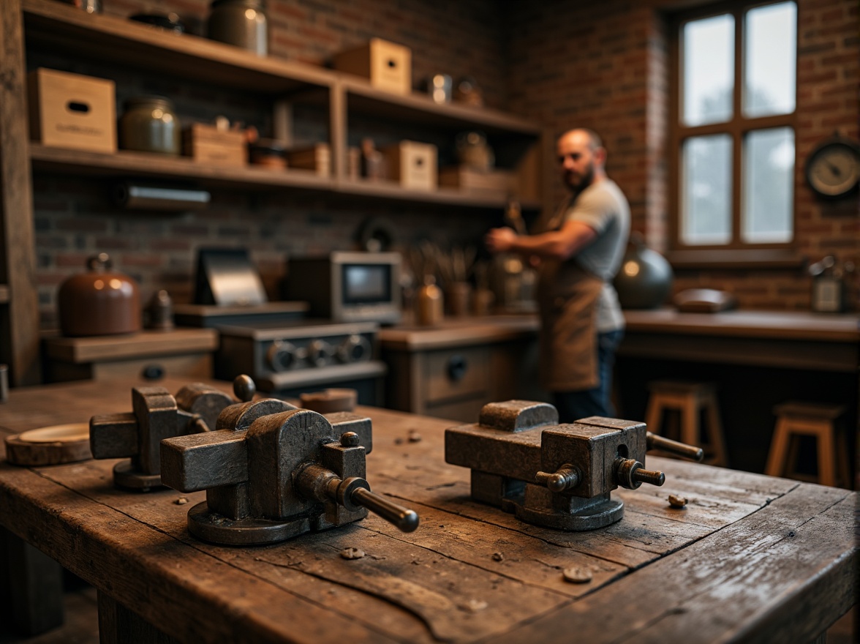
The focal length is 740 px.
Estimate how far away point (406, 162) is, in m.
4.074
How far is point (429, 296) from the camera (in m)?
3.629
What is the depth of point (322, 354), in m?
3.029
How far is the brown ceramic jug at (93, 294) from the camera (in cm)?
263.5
